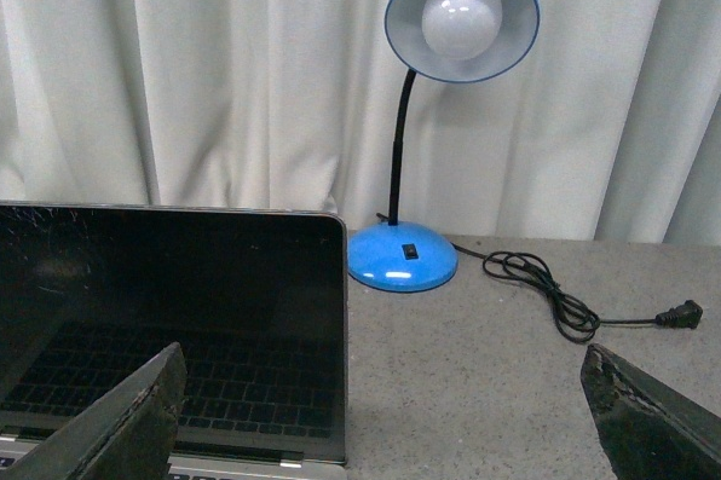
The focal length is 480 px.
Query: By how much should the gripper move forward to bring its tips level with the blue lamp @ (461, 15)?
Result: 316 millimeters
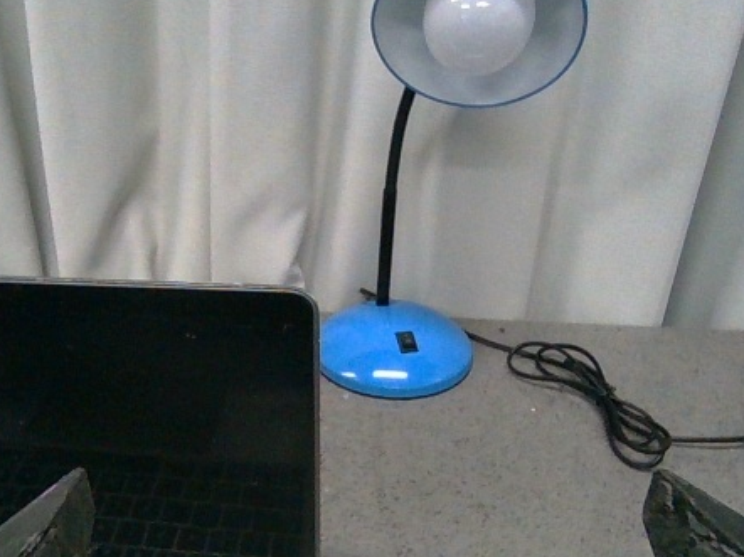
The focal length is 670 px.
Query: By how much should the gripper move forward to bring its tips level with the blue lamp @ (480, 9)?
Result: 316 millimeters
